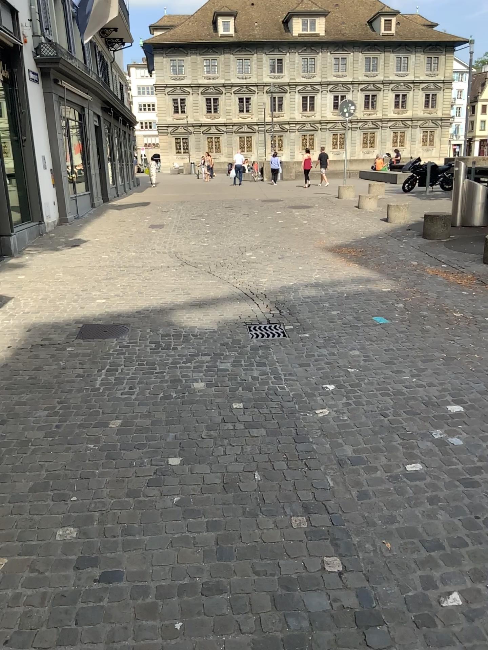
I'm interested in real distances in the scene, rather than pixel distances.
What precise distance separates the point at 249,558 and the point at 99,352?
2953 millimetres

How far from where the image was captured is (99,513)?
261 cm

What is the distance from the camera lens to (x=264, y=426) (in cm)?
352

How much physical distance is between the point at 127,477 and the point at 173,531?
541 millimetres

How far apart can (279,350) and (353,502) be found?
7.74 feet

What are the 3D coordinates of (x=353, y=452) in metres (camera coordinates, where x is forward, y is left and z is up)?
(3.18, -0.65, -0.79)

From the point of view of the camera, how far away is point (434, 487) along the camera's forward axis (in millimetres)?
2787

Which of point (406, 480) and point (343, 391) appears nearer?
point (406, 480)

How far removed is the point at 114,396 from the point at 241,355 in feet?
4.29

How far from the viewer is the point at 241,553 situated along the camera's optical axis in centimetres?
234

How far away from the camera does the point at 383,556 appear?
2.32 meters

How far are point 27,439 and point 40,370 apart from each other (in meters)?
1.21

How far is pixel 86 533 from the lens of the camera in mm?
2465

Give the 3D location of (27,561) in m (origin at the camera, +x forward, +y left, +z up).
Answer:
(2.28, 0.91, -1.03)

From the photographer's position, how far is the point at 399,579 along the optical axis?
7.19ft

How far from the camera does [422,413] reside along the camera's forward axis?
360 centimetres

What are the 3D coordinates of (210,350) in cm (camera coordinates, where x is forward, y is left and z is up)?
(497, 29, -30)

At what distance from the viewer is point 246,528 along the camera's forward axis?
2518mm

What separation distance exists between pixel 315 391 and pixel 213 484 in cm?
143
